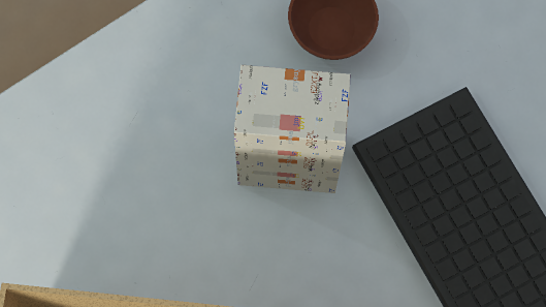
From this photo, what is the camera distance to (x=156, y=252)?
3.828ft

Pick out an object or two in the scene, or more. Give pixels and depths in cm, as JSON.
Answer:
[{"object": "keyboard", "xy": [504, 269], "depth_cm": 114.8}, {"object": "bowl", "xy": [332, 17], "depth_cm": 123.5}, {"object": "box", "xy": [290, 127], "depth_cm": 103.0}]

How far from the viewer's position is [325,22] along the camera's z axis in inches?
48.56

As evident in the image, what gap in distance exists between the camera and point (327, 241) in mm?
1171

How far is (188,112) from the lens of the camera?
3.965 feet

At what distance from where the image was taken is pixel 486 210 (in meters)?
1.164

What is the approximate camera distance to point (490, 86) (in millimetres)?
1219

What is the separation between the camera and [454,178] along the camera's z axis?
1173mm

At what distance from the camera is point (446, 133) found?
118.6 cm
